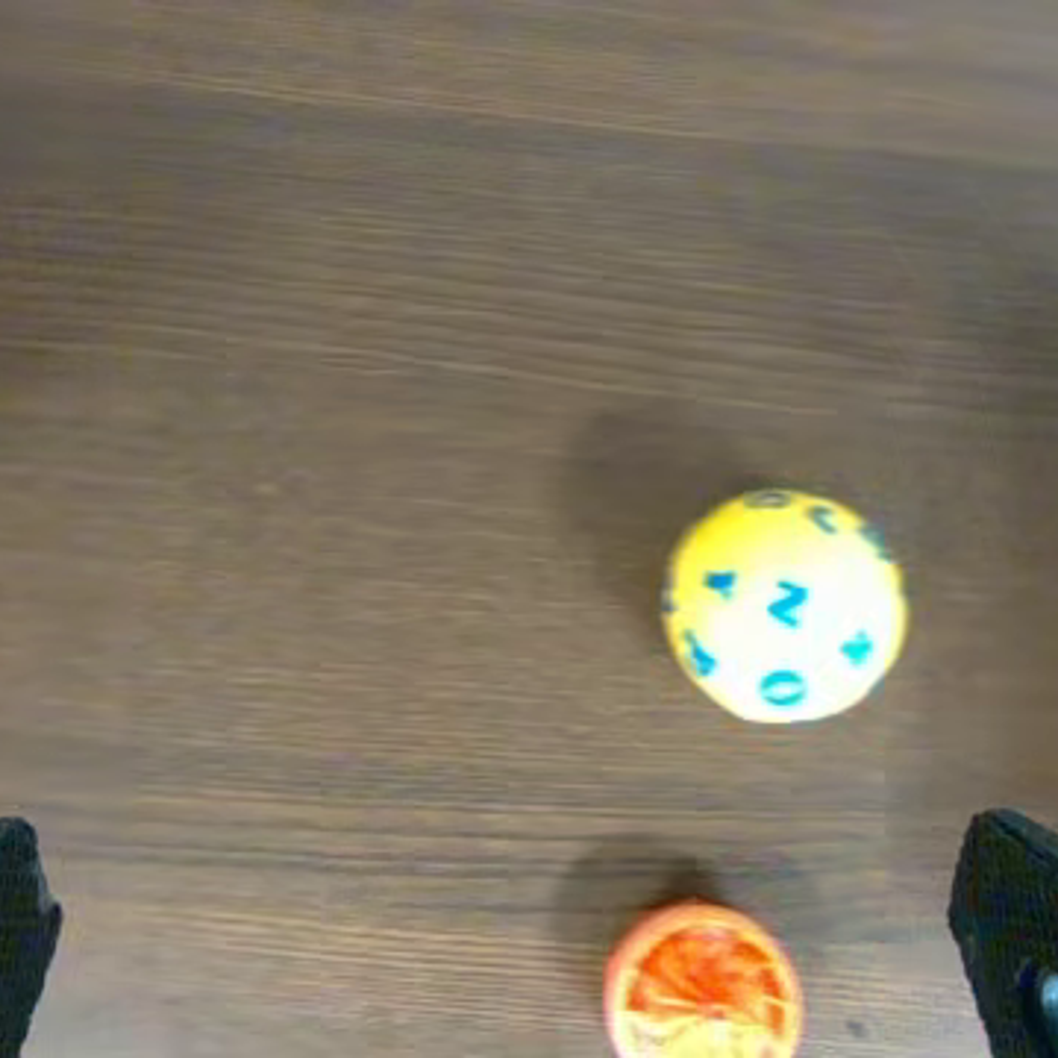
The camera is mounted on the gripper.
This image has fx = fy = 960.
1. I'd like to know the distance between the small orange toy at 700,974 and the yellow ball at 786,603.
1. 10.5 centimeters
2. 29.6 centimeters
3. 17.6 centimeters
1
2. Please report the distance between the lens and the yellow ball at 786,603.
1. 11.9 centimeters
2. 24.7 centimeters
2
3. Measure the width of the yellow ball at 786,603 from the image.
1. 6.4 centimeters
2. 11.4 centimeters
1
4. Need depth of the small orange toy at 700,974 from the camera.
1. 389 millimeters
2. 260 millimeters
2
